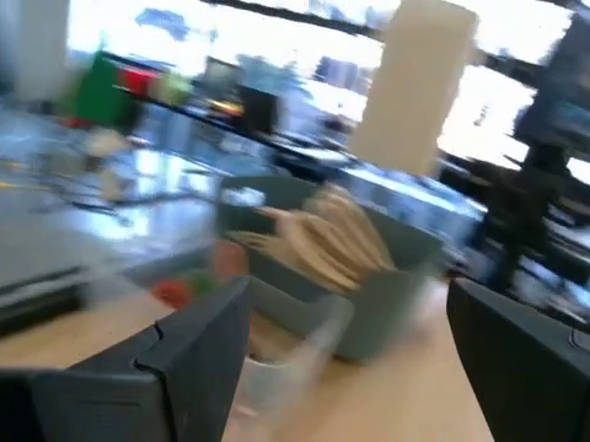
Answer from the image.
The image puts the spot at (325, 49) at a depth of 3.5 m.
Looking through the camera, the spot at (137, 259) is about 0.4 m away.
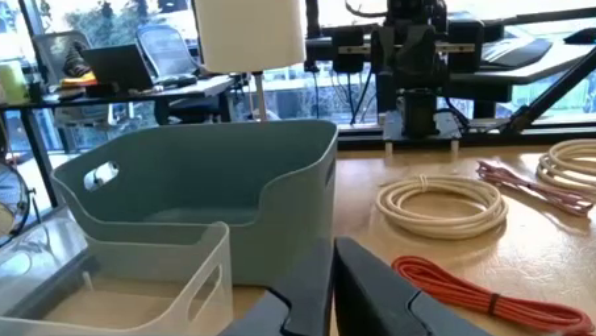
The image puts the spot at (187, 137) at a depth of 0.6 m.
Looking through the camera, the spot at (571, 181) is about 0.5 m away.
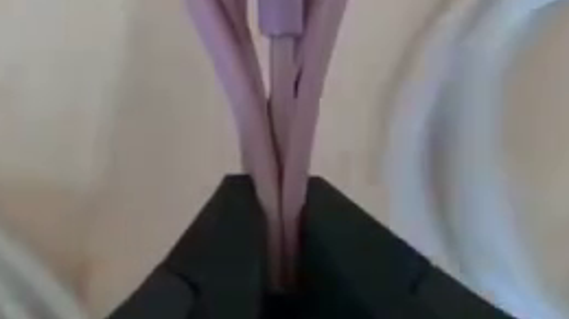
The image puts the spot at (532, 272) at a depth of 0.2 m.
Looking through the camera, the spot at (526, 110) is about 0.2 m away.
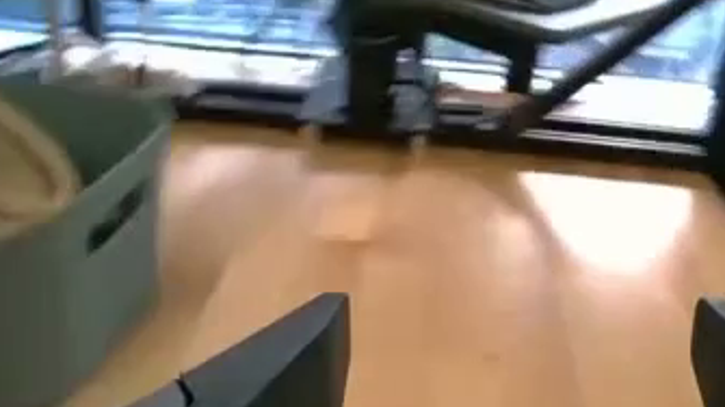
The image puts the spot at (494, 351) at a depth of 0.4 m.
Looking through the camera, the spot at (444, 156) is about 0.7 m away.
